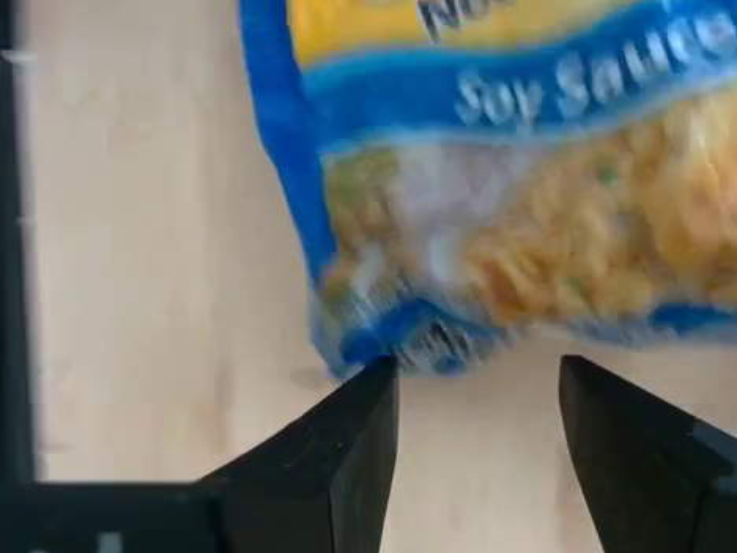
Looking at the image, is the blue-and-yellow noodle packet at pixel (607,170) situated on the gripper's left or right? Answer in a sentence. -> To center on the blue-and-yellow noodle packet at pixel (607,170), the arm must translate right.
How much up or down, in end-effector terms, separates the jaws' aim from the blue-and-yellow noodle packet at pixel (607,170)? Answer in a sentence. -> In the wrist camera image, the vertical offset of the blue-and-yellow noodle packet at pixel (607,170) from the gripper's pointing line is 4.4 cm up.
